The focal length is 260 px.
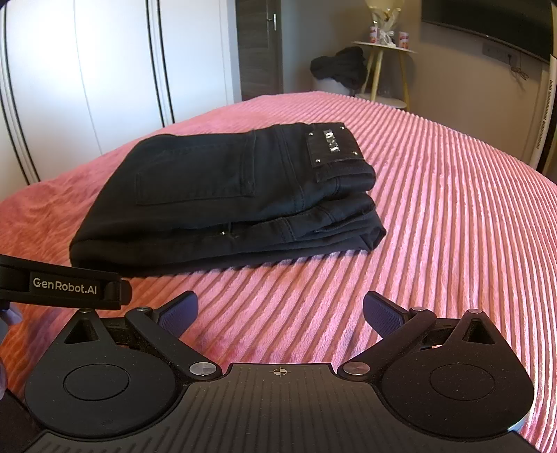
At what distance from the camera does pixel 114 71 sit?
978mm

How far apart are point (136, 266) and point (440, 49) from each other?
228.2 cm

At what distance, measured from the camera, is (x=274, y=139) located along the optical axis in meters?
0.38

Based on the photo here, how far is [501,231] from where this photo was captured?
0.26m

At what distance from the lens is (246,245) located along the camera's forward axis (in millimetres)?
253

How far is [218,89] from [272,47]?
5.872ft

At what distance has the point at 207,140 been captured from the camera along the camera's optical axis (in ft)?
1.29

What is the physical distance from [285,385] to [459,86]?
88.14 inches

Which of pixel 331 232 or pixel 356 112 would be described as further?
pixel 356 112

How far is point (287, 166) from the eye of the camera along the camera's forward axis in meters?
0.32

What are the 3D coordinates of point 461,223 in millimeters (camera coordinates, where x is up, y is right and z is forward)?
(12, 233, 285)

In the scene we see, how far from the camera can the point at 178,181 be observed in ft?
1.02

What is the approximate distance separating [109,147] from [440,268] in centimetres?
155.1

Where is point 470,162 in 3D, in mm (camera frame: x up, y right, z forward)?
(142, 378, 414)

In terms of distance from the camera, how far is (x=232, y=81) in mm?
1545

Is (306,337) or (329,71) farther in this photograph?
(329,71)

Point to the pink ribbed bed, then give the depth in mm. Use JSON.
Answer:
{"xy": [453, 216], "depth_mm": 296}

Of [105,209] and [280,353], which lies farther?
[105,209]
